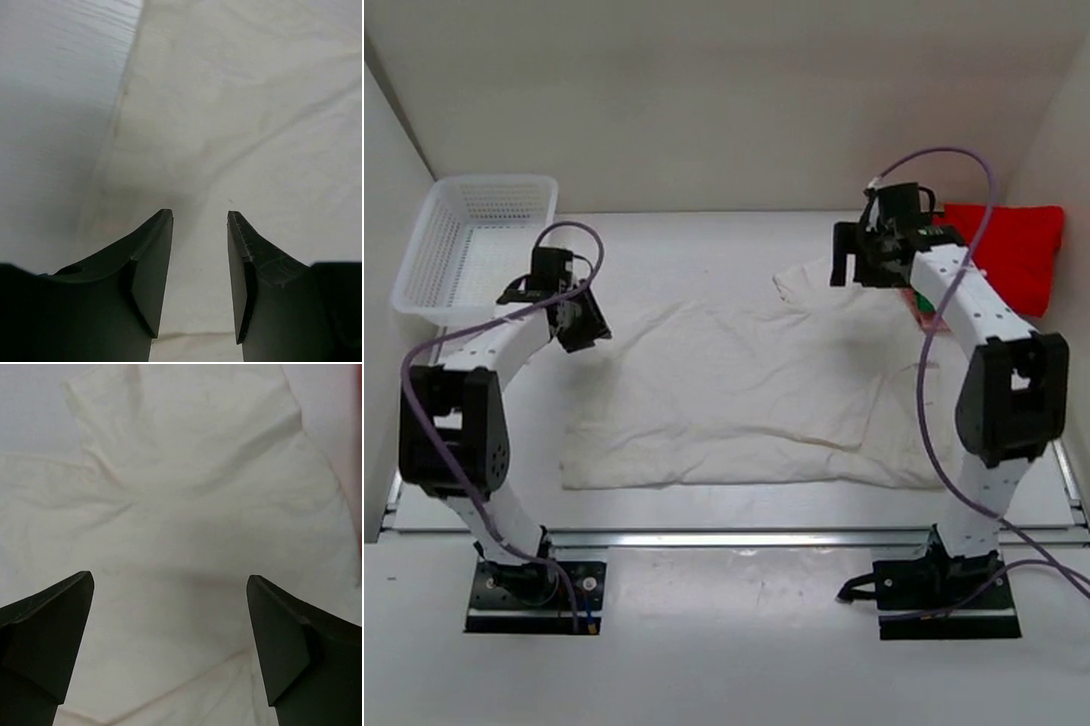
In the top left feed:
lateral move to align with the white t-shirt at (314, 120) (centimetres): 8.6 right
the white t-shirt at (314, 120) along-axis offset from fingertips (centimetres): 10.2
